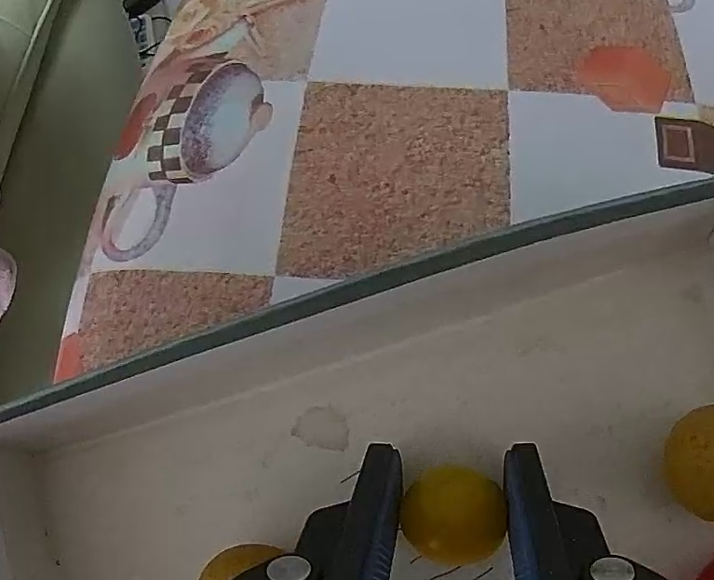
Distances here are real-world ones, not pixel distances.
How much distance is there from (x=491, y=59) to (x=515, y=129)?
29mm

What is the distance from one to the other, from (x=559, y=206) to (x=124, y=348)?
12.7 centimetres

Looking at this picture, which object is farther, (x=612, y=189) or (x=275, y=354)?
(x=612, y=189)

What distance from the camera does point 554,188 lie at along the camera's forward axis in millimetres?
153

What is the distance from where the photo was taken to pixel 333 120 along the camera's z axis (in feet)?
0.552

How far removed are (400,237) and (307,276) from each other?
27mm

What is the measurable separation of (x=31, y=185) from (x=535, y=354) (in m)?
0.572

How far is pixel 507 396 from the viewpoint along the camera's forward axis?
12.7 cm

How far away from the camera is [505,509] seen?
11.1 cm

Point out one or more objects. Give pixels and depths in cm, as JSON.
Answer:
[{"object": "white tray", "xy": [262, 414], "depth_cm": 13.4}, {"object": "yellow fruit", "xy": [453, 514], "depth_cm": 10.9}]

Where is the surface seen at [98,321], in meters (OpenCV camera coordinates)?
(-0.077, 0.008, 0.157)

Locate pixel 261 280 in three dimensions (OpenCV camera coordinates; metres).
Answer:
(-0.026, -0.003, 0.153)

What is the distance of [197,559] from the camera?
12.5cm

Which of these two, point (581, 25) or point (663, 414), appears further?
point (581, 25)

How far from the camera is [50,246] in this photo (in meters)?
0.565

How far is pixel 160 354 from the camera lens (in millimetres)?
110

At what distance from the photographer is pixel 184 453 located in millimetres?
134

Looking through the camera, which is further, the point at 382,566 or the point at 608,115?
the point at 608,115
